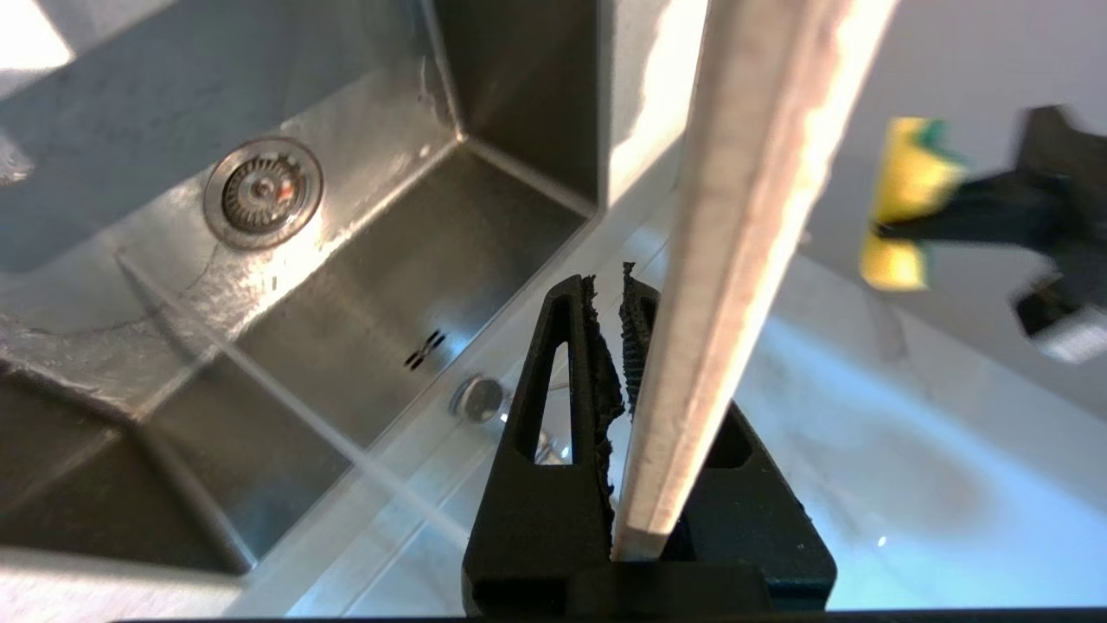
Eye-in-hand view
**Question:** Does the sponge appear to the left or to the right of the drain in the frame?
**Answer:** right

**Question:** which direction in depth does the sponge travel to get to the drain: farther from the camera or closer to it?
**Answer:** farther

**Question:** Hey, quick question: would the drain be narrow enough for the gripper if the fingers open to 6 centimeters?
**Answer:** no

